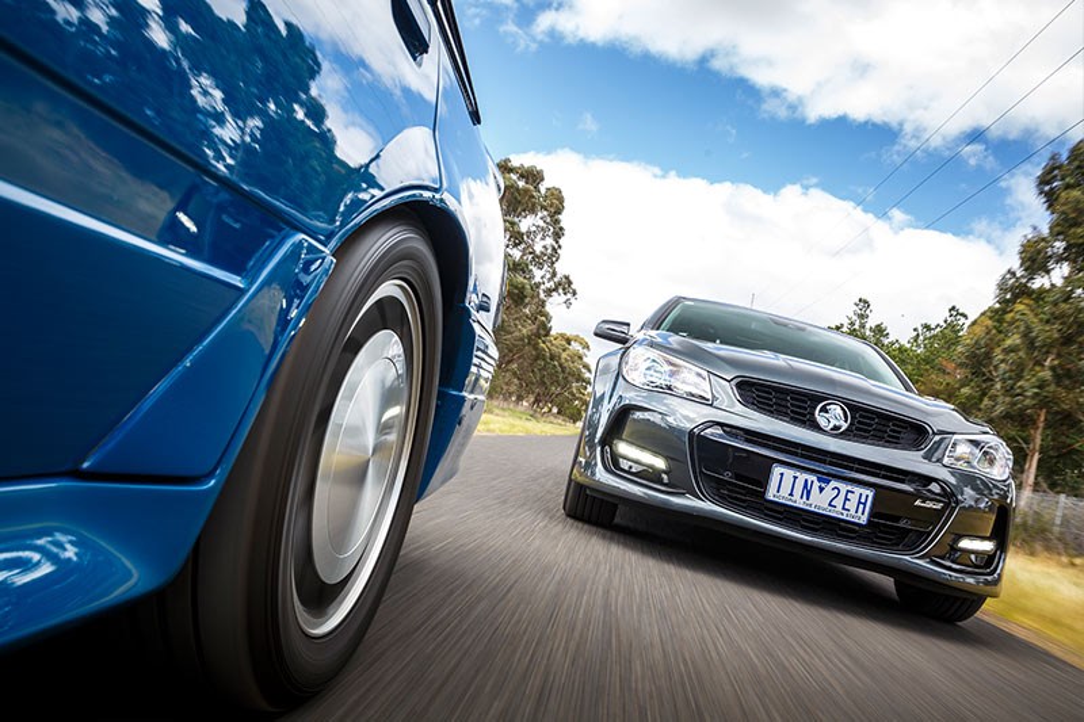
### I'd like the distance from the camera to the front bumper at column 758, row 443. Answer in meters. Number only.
3.699

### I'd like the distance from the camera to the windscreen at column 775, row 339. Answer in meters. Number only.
4.944

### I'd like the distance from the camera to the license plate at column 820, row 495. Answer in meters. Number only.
3.644

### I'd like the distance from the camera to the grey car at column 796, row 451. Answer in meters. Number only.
3.692

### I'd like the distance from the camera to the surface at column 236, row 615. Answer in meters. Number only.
1.872

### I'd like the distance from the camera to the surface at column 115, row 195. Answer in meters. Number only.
1.485

